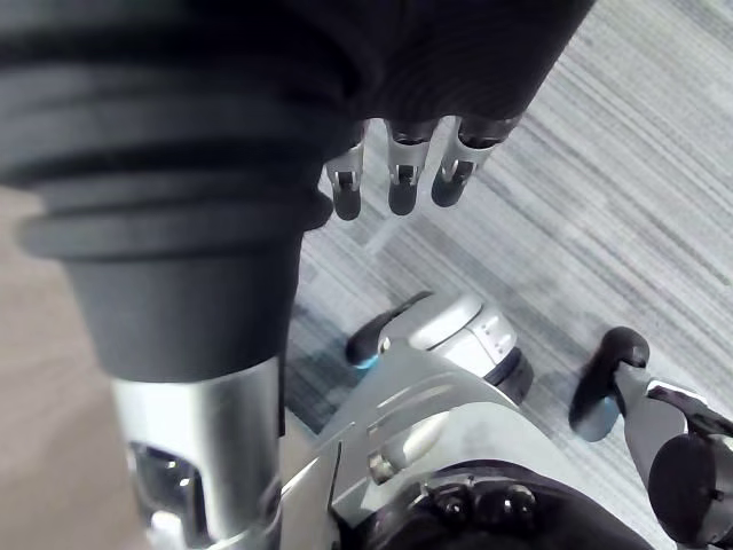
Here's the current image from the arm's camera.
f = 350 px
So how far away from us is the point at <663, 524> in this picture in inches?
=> 11.5 in.
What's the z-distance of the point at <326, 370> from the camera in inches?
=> 23.6 in.
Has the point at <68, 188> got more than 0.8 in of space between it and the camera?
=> Yes.
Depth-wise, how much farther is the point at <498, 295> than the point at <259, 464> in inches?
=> 19.7 in.
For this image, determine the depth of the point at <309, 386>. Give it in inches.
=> 23.8 in.
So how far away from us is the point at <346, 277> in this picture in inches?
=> 23.4 in.
